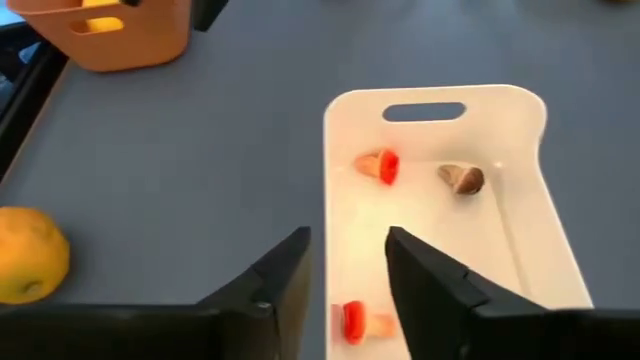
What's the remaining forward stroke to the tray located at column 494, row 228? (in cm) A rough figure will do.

12 centimeters

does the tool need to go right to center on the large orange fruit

no

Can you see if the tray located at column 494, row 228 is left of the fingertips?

no

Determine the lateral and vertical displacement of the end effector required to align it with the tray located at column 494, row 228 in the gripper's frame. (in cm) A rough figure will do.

right by 12 centimeters, down by 6 centimeters

